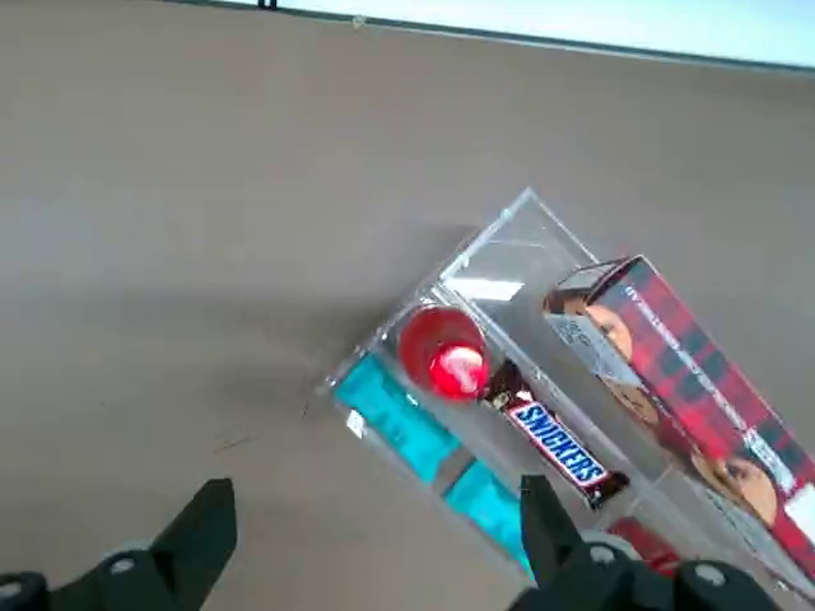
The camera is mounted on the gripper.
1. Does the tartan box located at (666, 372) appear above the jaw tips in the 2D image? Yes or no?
Yes
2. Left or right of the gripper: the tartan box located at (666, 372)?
Right
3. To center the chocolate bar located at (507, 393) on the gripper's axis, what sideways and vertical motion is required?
Right by 8.5 cm, down by 3.9 cm
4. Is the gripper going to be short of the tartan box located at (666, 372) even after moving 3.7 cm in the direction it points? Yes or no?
Yes
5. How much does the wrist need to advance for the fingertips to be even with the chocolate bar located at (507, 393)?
22.8 cm
